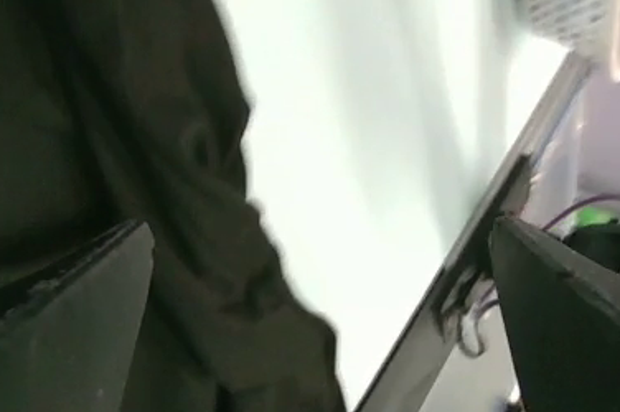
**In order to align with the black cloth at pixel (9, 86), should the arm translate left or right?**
Confirmed: left.

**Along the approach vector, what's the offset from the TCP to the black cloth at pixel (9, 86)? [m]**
0.050 m.

